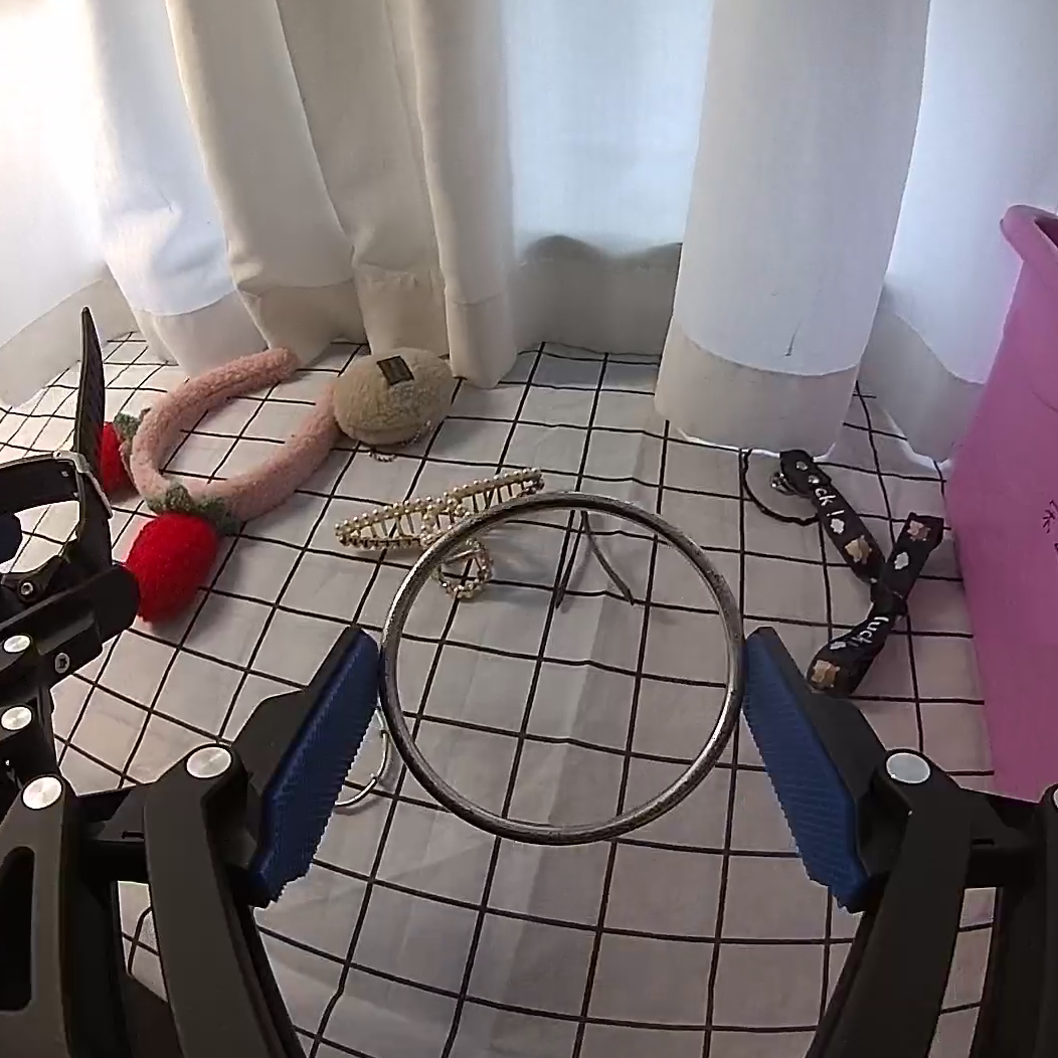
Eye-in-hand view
If a caption for this image read 'the beige fuzzy clip is on the left, the thin hairpin is on the right', would the caption contain an error? no
If the wrist camera rolled 180 degrees about its lens axis, on which side of the thin hairpin would the beige fuzzy clip appear, right or left? right
